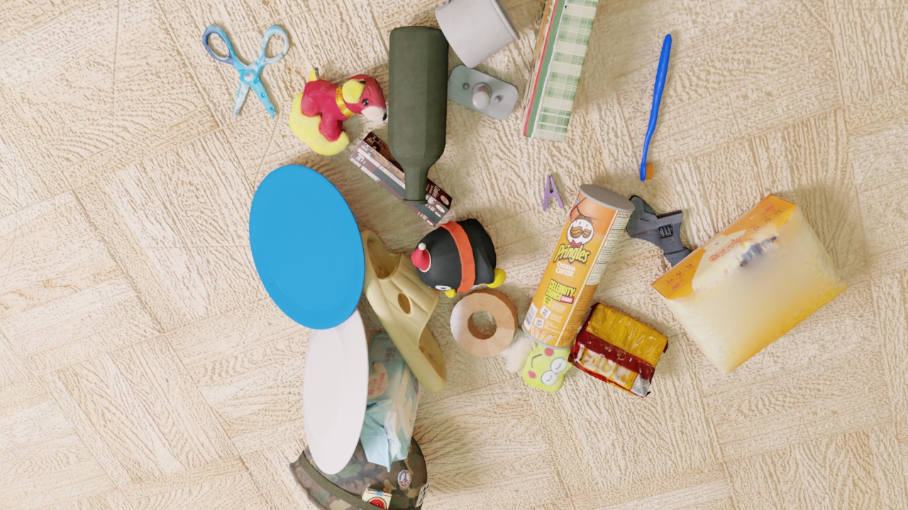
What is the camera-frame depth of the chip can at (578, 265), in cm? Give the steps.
Edges: (611, 190), (546, 345)
True size across the line of sight: about 22.6 cm
Size in the image = sqrt((611 - 546)^2 + (345 - 190)^2) = 168 px
Focal length: about 650 px
Depth = focal length * true size / size in the image = 650 * 22.6 / 168 = 87.4 cm
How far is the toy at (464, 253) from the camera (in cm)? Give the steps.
Edges: (418, 275), (493, 245)
True size across the line of sight: about 10.8 cm
Size in the image = sqrt((493 - 418)^2 + (275 - 245)^2) = 81 px
Depth = focal length * true size / size in the image = 650 * 10.8 / 81 = 86.7 cm
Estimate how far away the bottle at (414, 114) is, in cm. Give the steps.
Edges: (419, 26), (416, 202)
True size across the line of sight: about 21.4 cm
Size in the image = sqrt((419 - 416)^2 + (202 - 26)^2) = 176 px
Depth = focal length * true size / size in the image = 650 * 21.4 / 176 = 79.0 cm
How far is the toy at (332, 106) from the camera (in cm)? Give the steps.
Edges: (290, 112), (387, 112)
True size across the line of sight: about 12.3 cm
Size in the image = 387 - 290 = 97 px
Depth = focal length * true size / size in the image = 650 * 12.3 / 97 = 82.4 cm
